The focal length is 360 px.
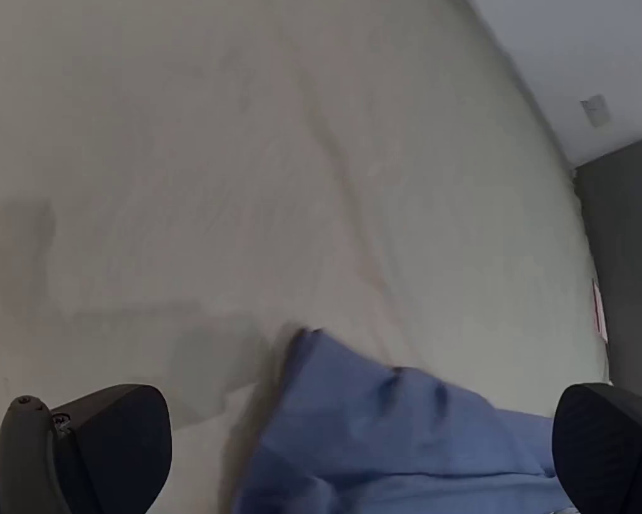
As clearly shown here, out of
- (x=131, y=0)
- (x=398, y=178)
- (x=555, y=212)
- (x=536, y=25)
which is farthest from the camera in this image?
(x=536, y=25)

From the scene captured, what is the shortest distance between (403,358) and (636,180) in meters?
1.58

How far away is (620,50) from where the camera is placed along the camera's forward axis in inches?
36.29

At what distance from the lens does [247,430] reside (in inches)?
6.56

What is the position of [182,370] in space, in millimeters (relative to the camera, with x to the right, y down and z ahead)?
(-65, 53, 154)

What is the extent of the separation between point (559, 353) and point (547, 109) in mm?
1269

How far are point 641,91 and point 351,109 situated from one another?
66.07 inches

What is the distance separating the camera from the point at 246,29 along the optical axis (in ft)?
0.75

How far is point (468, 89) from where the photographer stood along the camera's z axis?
0.57 metres

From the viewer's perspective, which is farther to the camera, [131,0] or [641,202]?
[641,202]

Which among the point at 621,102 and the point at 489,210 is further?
the point at 621,102

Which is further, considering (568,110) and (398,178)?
(568,110)

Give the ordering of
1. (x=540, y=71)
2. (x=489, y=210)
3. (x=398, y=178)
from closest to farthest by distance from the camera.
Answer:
(x=398, y=178) < (x=489, y=210) < (x=540, y=71)

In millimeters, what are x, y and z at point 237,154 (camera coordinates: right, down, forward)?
(-51, -60, 203)

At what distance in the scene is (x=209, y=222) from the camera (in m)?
0.18

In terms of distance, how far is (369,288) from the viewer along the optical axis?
0.26 m

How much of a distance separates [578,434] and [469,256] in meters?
0.34

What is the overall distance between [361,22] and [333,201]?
0.842ft

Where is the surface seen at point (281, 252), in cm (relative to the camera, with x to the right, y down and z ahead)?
(-2.3, -0.2, 20.9)

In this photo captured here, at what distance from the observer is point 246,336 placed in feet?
0.59

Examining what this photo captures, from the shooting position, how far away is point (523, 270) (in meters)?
0.51

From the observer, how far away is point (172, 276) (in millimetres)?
163

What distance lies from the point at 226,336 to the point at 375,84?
0.29 meters
